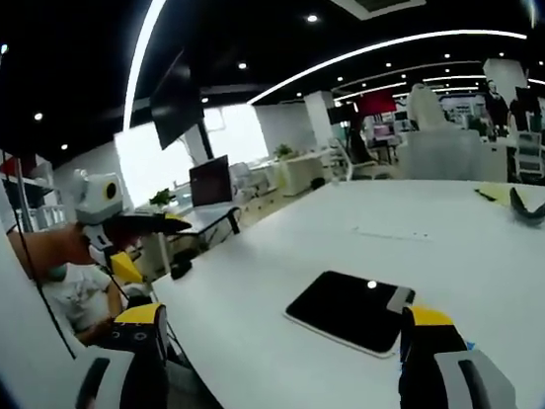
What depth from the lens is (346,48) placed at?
2.962 m

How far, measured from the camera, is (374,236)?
22.21 inches

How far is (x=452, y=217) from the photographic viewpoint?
48.5 centimetres

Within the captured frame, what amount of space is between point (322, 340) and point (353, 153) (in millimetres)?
2278

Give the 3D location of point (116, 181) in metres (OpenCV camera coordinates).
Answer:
(-0.234, -0.039, 0.249)

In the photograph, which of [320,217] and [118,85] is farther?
[118,85]

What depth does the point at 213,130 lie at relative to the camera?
4957mm

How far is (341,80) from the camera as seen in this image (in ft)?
16.716

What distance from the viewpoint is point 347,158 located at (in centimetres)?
224.9

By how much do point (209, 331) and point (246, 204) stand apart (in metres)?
4.112

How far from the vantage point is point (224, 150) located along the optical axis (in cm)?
513.9

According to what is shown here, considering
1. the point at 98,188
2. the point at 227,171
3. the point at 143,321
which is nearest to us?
the point at 143,321

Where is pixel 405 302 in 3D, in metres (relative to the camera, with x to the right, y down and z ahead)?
(0.246, 0.178, 0.296)

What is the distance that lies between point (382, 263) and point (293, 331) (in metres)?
0.266

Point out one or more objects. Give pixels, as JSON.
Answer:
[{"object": "mirror", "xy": [350, 309]}]

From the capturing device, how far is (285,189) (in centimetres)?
427.5

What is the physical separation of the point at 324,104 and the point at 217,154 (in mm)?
3416

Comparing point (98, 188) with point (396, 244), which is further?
point (396, 244)
